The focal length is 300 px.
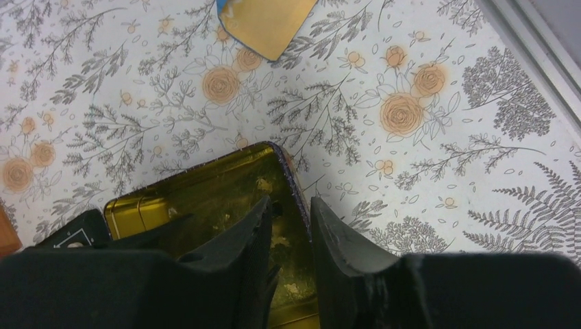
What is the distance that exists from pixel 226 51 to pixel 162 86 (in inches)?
3.07

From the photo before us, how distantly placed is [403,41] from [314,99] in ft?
0.33

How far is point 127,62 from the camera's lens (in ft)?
1.04

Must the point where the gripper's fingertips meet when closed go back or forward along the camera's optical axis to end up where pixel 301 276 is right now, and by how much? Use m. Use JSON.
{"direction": "forward", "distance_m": 0.138}

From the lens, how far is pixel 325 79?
289 millimetres

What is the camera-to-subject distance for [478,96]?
0.885 feet

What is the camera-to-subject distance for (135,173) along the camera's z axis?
1.039ft

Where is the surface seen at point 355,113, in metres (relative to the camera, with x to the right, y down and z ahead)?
(0.060, -0.052, 0.285)

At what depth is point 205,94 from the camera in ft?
1.00

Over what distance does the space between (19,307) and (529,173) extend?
1.102ft

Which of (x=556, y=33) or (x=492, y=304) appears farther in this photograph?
(x=556, y=33)

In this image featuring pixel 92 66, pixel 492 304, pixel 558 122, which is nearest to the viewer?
pixel 492 304

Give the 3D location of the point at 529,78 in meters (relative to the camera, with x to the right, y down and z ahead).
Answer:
(0.214, -0.081, 0.264)

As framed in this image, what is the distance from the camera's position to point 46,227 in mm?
331

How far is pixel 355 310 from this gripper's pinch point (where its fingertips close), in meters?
0.10

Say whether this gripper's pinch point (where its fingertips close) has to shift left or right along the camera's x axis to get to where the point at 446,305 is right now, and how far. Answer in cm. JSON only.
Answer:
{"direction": "right", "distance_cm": 1.7}

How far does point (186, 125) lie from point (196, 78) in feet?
0.17

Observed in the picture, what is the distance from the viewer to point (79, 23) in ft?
1.07

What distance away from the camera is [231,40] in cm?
30.2

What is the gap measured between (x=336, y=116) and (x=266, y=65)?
8.8cm

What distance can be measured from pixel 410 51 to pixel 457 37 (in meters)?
0.04

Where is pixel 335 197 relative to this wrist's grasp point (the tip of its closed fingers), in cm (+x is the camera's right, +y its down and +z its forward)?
(4.2, 1.1, 13.8)

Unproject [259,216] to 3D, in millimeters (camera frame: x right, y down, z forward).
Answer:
(-13, 18, 111)

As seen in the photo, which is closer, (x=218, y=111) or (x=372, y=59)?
(x=372, y=59)

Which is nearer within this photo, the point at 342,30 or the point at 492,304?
the point at 492,304

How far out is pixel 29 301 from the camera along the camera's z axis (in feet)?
0.10

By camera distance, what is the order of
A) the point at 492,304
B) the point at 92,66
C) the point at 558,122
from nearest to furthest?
1. the point at 492,304
2. the point at 558,122
3. the point at 92,66
